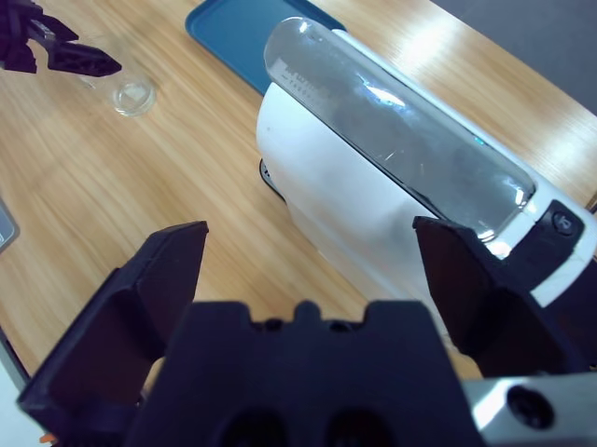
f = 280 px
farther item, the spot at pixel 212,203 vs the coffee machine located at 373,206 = spot at pixel 212,203
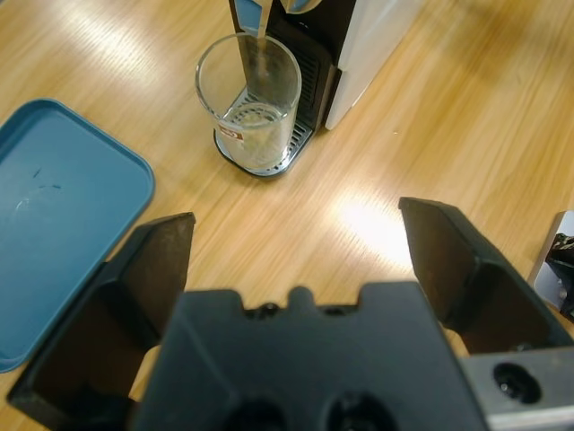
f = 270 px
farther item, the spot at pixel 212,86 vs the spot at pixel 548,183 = spot at pixel 548,183
